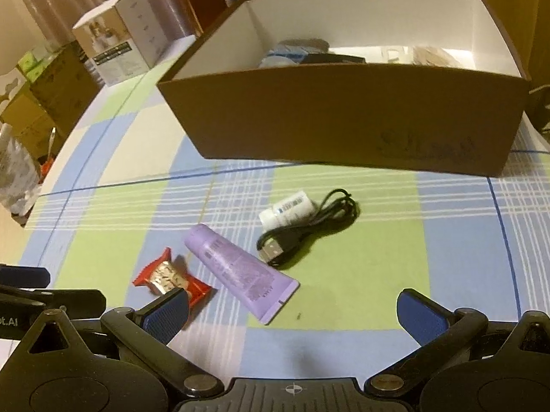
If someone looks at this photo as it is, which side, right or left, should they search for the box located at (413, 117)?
right
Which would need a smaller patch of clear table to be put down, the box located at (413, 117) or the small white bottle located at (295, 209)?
the small white bottle
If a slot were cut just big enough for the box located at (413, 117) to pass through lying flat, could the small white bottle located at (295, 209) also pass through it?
yes
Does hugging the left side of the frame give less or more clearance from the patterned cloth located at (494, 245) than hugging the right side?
more
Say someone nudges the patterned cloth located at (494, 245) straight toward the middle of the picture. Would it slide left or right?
left
